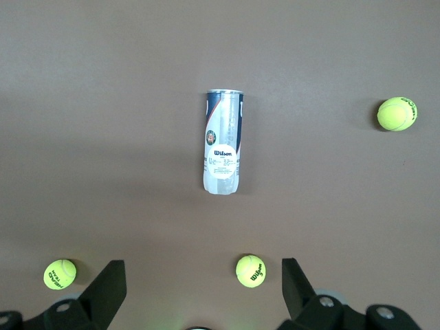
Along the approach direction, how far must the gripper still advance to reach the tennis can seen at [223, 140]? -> 0.367 m
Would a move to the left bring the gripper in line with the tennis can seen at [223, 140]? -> no
